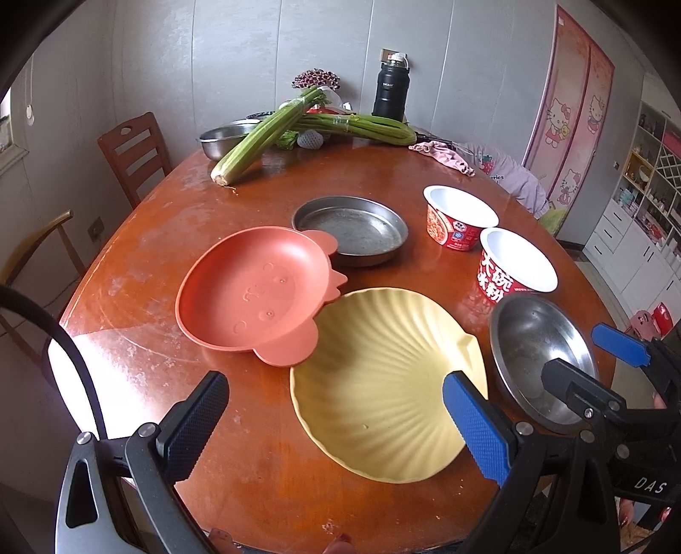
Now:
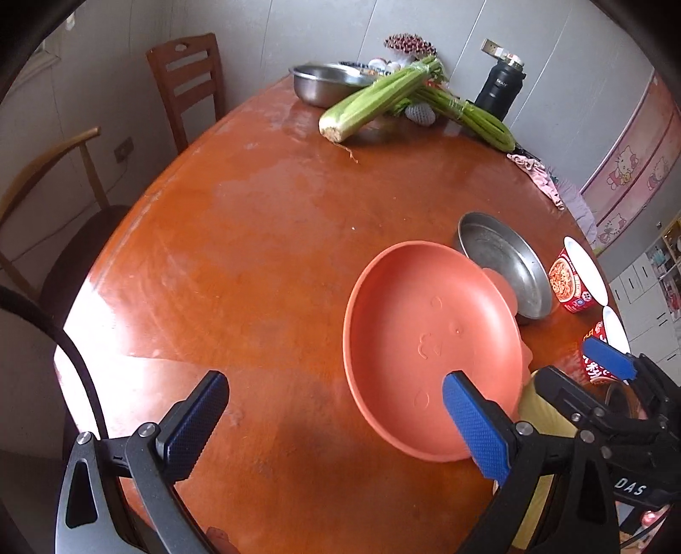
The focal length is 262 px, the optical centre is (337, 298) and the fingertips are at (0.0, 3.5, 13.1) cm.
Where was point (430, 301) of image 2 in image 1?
[263, 267]
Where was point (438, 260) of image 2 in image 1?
[267, 237]
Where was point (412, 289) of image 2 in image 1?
[246, 262]
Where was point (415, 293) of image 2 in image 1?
[248, 264]
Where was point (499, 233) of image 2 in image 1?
[354, 207]
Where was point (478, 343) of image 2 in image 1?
[298, 284]
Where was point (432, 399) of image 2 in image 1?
[249, 325]
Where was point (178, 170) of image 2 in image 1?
[121, 231]
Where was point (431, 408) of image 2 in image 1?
[247, 330]
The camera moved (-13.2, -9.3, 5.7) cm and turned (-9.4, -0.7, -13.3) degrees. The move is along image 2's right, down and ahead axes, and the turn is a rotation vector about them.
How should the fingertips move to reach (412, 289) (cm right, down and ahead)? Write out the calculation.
Match in image 1: (246, 262)
Lens distortion: small
With the camera's turn undone = (246, 262) rotated by (9.4, 0.7, 13.3) degrees = (262, 197)
Disparity in x = 262 - 412 = -150 px
Pixels from centre = 262 - 337 = -75 px
Depth = (focal length * move right - pixels from centre * move ahead) / disparity = (262 * (-13.2) - (-75) * 5.7) / (-150) = (-3458.4 - (-427.5)) / (-150) = -3030.9 / (-150) = 20.2 cm
Right of the camera = (x - centre x) * depth / focal length = (412 - 337) * 20.2 / 262 = 5.8 cm
Down from the camera = (y - centre y) * depth / focal length = (289 - 298) * 20.2 / 262 = -0.7 cm
From the fingertips = (right, down, depth) - fingertips = (5.8, -0.7, 20.2) - (0.0, 3.5, 13.1) = (5.8, -4.2, 7.1) cm
Is that point where the fingertips would close? no
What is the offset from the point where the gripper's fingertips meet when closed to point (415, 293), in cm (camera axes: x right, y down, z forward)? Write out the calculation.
Match in image 1: (248, 264)
Lens distortion: small
With the camera's turn undone = (248, 264) rotated by (9.4, 0.7, 13.3) degrees = (264, 199)
Disparity in x = 264 - 415 = -151 px
Pixels from centre = 264 - 337 = -73 px
Depth = (focal length * move right - pixels from centre * move ahead) / disparity = (262 * (-13.2) - (-73) * 5.7) / (-151) = (-3458.4 - (-416.1)) / (-151) = -3042.3 / (-151) = 20.1 cm
Right of the camera = (x - centre x) * depth / focal length = (415 - 337) * 20.1 / 262 = 6.0 cm
Down from the camera = (y - centre y) * depth / focal length = (293 - 298) * 20.1 / 262 = -0.4 cm
From the fingertips = (right, down, depth) - fingertips = (6.0, -0.4, 20.1) - (0.0, 3.5, 13.1) = (6.0, -3.9, 7.0) cm
Is that point where the fingertips would close? no
